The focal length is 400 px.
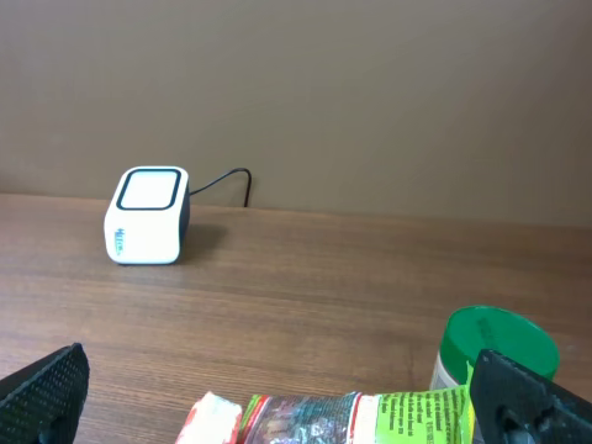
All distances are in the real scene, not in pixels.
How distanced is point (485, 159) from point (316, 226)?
0.261 meters

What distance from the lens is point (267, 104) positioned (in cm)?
57.6

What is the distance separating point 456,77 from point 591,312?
1.058 ft

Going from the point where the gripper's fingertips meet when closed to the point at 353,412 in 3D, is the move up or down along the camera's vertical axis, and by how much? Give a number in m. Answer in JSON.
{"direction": "down", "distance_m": 0.077}

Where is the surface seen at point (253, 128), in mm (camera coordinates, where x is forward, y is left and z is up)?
(594, 64, 139)

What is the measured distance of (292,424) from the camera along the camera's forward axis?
24.4 cm

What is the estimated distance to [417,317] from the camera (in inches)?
16.19

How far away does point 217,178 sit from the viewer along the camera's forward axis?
25.06 inches

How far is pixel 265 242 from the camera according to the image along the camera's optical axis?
1.794 ft

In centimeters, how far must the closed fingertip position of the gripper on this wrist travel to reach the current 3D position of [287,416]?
18.0

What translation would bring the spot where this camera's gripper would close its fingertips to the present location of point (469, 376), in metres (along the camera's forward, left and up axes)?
(0.151, -0.109, -0.059)

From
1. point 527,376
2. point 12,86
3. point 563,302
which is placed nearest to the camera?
point 527,376

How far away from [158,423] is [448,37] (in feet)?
1.763

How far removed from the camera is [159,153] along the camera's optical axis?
0.626m

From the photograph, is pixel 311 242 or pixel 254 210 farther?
pixel 254 210

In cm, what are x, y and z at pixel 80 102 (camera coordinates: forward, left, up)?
(60.1, 33.3, 18.4)

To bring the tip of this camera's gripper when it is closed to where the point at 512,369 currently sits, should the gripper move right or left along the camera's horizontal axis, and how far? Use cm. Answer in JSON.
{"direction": "right", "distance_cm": 4.8}

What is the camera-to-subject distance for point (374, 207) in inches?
24.96

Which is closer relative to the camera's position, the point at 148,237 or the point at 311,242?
the point at 148,237

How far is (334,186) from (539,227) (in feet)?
1.028

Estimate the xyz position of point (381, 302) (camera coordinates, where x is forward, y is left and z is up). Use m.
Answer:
(0.431, -0.091, -0.086)

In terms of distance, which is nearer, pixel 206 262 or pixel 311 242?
pixel 206 262

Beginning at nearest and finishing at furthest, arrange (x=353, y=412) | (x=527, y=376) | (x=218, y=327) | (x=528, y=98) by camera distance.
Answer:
(x=527, y=376) < (x=353, y=412) < (x=218, y=327) < (x=528, y=98)

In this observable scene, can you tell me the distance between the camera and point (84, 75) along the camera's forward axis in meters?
0.581

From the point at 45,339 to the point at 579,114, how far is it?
0.689 m

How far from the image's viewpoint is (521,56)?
52.0 cm

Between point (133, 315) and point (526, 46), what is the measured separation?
56.8 cm
